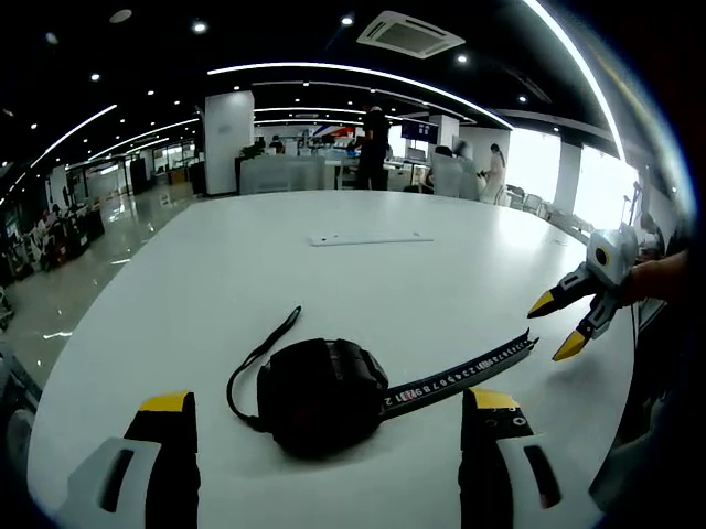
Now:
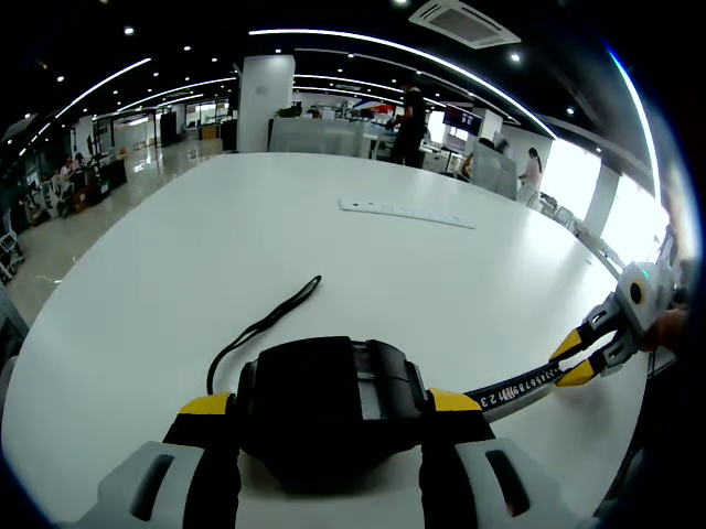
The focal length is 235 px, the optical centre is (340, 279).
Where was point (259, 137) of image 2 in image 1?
[227, 177]
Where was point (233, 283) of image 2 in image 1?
[234, 321]
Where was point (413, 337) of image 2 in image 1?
[378, 341]
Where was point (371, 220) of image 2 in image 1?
[337, 253]
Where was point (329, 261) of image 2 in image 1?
[306, 293]
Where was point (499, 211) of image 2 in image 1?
[459, 217]
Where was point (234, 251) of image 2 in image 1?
[229, 296]
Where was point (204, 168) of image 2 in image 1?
[184, 219]
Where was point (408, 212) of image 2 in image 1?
[370, 238]
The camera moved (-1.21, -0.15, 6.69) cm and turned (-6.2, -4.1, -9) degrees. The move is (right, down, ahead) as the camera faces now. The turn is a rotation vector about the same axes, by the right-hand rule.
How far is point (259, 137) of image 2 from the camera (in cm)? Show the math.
Match in image 1: (227, 177)
Lens distortion: too large to triangulate
Estimated depth ≈ 393.4 cm
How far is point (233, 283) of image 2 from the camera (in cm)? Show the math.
Match in image 1: (234, 321)
Lens distortion: too large to triangulate
Estimated depth ≈ 21.6 cm
